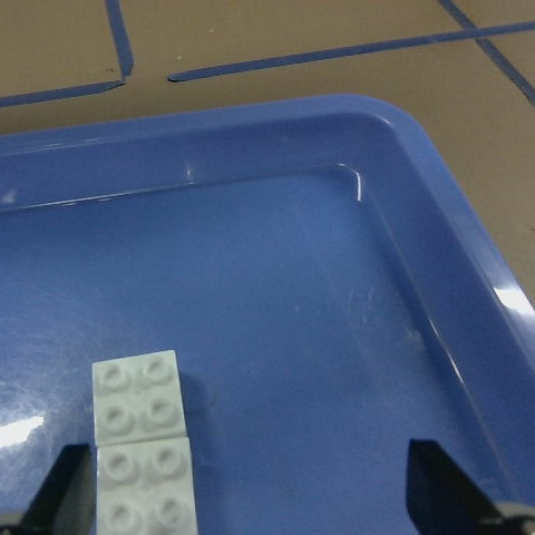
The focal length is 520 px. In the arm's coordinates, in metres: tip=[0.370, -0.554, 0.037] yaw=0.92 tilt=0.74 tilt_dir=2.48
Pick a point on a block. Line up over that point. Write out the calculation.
Block: at (137, 407)
Going straight down, the gripper lands at: (241, 489)
Gap right in the image ≈ -0.038 m
Gap up in the image ≈ 0.024 m
Image right, in the arm's axes = (cos(yaw), sin(yaw)) = (cos(0.92), sin(0.92)) = (0.606, 0.796)
Image up, in the arm's axes = (-sin(yaw), cos(yaw)) = (-0.796, 0.606)
Move = gap right × image right + gap up × image up = -0.038 × (0.606, 0.796) + 0.024 × (-0.796, 0.606) = (-0.042, -0.016) m
Goal = tip + move = (0.370, -0.554) + (-0.042, -0.016) = (0.328, -0.570) m
Distance to move = √((-0.042)² + (-0.016)²) = 0.045 m
Already lined up (within 0.02 m)? 0.045 ≥ 0.02, so no
